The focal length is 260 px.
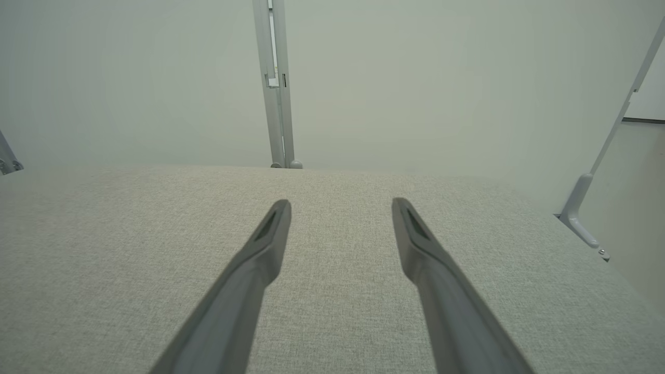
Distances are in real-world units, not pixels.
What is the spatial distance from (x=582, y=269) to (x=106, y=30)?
1108mm

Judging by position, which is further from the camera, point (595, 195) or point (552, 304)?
point (595, 195)

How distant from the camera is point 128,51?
690mm

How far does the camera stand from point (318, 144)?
809mm

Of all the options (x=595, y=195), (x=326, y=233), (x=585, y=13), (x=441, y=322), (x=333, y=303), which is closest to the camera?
(x=441, y=322)

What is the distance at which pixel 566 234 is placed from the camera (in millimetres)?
340

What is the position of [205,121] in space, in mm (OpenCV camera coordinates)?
(-385, -200, 779)

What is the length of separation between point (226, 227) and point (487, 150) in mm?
786

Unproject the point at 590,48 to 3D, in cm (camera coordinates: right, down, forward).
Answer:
(68.3, -36.5, 63.6)

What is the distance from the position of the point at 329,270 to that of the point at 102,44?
904mm

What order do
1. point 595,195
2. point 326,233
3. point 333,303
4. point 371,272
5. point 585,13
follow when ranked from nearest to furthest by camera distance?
point 333,303 < point 371,272 < point 326,233 < point 585,13 < point 595,195

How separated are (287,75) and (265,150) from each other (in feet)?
0.791

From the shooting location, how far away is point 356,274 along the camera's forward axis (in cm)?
25.9

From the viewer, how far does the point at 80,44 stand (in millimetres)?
683

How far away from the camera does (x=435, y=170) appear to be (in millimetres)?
826

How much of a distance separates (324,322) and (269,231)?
16.2cm

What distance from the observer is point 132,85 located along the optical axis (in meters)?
0.735

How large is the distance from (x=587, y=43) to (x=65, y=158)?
164.4cm

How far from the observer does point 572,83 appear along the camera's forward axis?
2.225 ft

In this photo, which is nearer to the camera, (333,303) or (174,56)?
(333,303)

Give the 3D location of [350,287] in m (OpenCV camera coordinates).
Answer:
(0.018, 0.097, 0.246)

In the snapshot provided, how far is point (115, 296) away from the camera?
22.9 cm

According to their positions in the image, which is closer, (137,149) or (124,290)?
(124,290)
